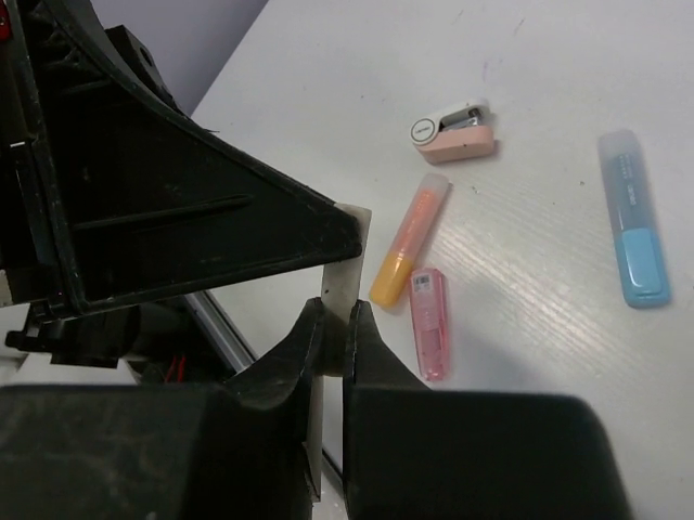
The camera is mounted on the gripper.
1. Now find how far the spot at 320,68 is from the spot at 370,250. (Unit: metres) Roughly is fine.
0.24 m
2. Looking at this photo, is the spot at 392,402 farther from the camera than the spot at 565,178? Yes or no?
no
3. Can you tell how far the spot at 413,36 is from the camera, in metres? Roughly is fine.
0.42 m
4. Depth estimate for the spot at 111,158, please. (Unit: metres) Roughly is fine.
0.12 m
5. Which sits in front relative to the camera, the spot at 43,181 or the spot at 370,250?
the spot at 43,181
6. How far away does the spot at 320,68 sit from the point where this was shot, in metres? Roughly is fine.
0.48 m
